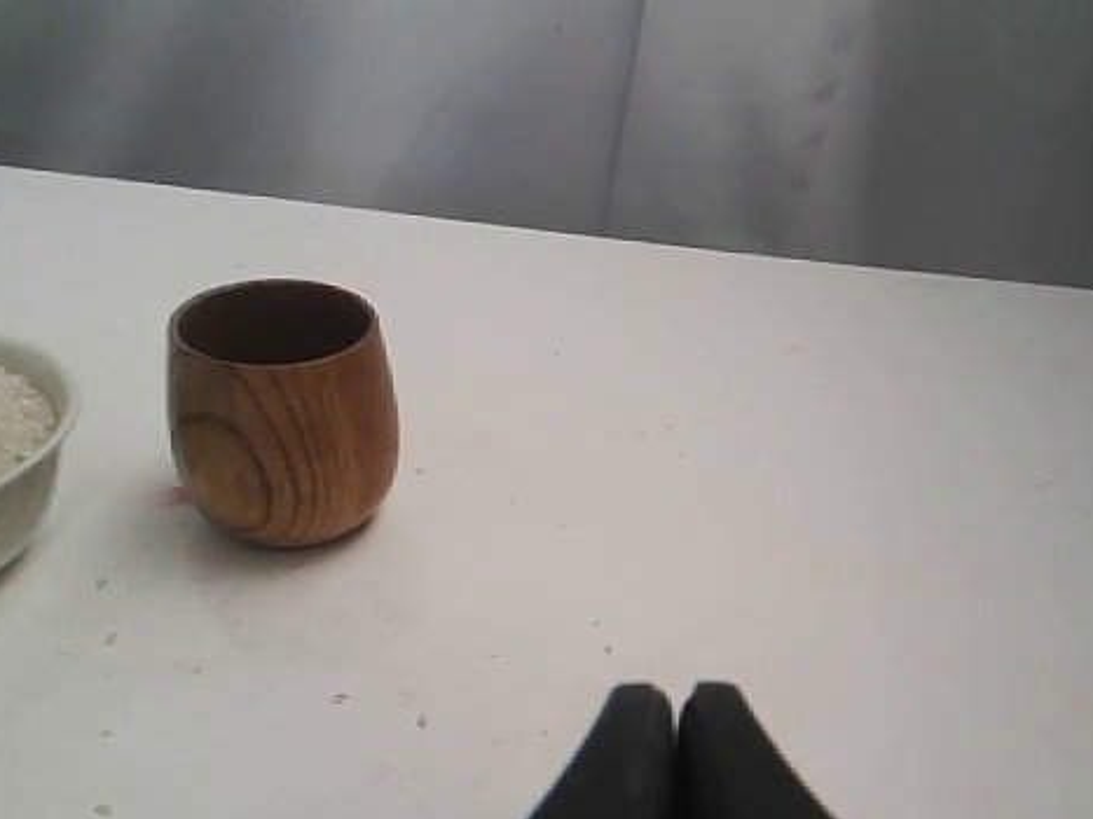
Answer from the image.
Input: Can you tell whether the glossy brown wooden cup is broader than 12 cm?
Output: No
